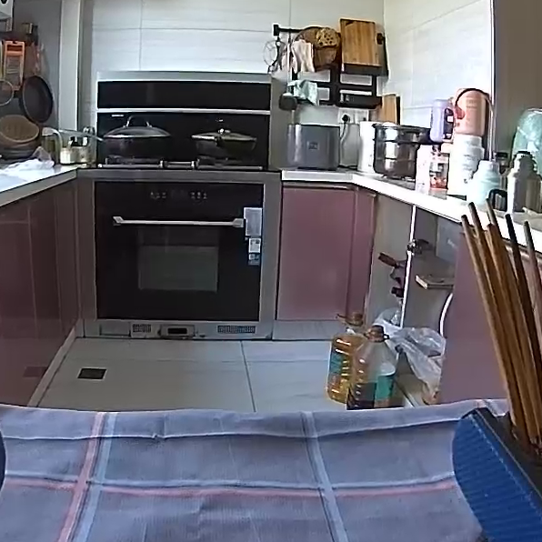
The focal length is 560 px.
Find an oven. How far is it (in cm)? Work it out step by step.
Pixel: (179, 251)
Edges: (82, 253), (276, 253)
Apparent size = 276 − 82 = 194 px
Real size ≈ 88.4 cm
Depth = focal length × real size / apparent size = 560 × 88.4 / 194 = 255.2 cm
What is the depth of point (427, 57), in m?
2.308
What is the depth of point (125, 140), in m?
2.568
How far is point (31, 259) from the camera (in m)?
1.850
